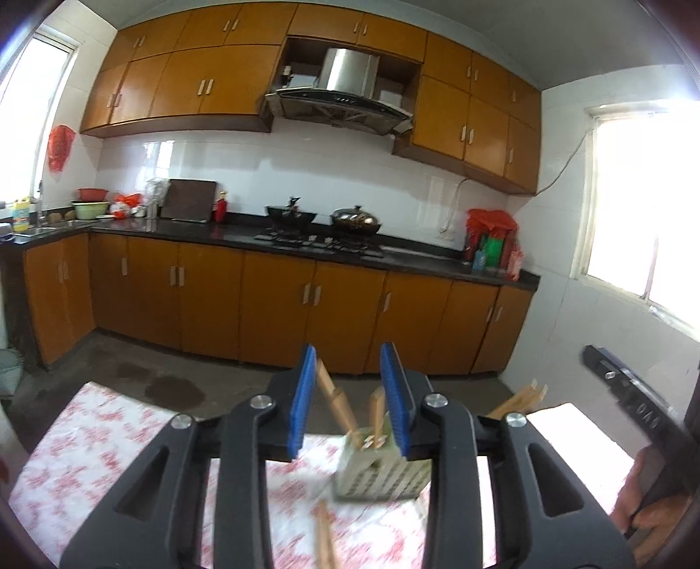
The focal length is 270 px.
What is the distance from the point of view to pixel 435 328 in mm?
1581

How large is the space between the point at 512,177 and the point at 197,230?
2.161 m

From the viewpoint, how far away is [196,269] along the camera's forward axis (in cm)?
127.0

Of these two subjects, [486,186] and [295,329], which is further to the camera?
[486,186]

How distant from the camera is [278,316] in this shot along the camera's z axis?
4.640 feet

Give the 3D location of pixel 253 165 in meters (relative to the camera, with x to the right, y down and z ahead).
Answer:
(-0.675, -0.852, 1.686)

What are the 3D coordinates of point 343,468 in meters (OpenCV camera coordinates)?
(-0.006, 0.221, 0.272)

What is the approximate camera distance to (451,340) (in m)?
1.628

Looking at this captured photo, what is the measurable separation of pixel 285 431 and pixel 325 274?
1.325 metres

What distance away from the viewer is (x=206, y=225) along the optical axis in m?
1.564

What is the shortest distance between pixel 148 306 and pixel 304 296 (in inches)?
38.13

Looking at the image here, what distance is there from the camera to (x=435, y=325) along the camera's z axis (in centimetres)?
157.4

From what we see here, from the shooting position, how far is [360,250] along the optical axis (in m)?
1.541

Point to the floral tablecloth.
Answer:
[101, 455]

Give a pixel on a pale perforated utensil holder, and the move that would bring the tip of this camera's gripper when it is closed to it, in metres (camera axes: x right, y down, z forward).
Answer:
(379, 475), offset (0.038, 0.192, 0.131)

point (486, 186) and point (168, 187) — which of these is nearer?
point (168, 187)

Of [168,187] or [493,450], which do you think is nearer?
[493,450]

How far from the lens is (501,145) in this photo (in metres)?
1.508

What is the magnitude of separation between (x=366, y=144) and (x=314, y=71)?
727 mm
